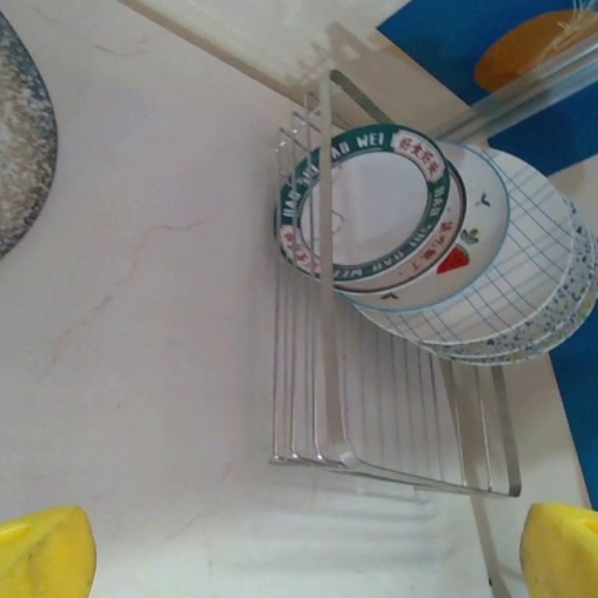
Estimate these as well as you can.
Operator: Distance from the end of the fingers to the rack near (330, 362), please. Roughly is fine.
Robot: 34 centimetres.
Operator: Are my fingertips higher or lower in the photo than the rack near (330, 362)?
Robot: Lower.
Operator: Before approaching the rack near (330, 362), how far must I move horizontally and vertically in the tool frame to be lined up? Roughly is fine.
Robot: Right 2 centimetres, down 14 centimetres.
